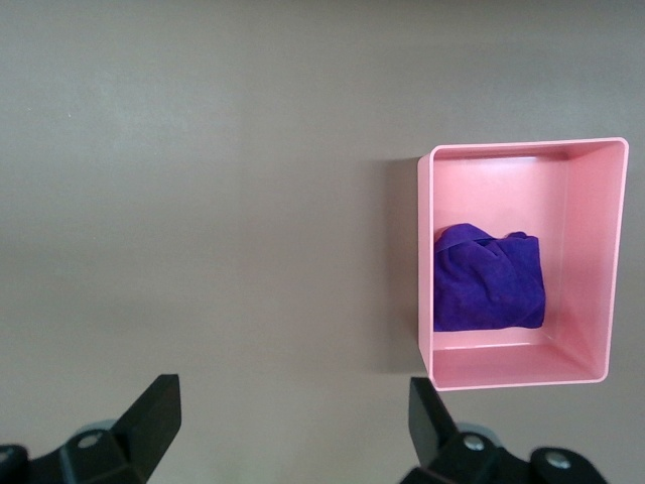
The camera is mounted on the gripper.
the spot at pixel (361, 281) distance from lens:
59.5 centimetres.
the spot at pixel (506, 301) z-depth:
57.2 centimetres.
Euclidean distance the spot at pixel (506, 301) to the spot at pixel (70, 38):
71.9 centimetres.
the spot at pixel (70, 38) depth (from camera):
52.9 centimetres.
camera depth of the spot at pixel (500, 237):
58.2 centimetres.
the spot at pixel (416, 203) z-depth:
57.4 centimetres.
